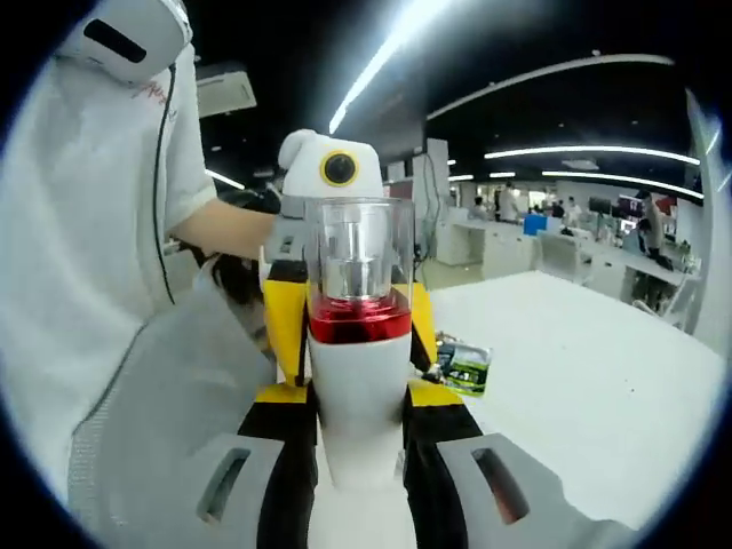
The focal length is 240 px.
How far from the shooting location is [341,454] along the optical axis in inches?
3.41

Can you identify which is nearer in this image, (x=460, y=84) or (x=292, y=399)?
(x=292, y=399)

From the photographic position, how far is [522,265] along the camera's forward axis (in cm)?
226.3

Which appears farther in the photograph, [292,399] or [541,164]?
[541,164]

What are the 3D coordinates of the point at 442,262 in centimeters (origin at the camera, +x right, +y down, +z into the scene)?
(131.3, -21.6, 385.8)

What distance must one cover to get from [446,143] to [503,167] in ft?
5.433

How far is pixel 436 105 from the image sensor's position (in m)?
3.035

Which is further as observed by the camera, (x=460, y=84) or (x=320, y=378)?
(x=460, y=84)

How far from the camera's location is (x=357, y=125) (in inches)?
34.04

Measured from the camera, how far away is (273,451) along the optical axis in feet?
0.177

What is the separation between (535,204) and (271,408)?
612.2 cm

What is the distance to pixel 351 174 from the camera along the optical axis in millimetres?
160

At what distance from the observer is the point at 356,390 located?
0.081 meters

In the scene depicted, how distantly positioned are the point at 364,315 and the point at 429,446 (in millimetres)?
49

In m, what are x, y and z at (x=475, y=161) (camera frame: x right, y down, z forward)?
(2.683, -2.710, 4.873)

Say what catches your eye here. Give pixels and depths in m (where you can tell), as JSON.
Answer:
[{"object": "green printed packet", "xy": [463, 368], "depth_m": 0.402}, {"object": "table", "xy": [583, 378]}]

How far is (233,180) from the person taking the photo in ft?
14.743

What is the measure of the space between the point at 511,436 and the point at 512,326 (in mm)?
361
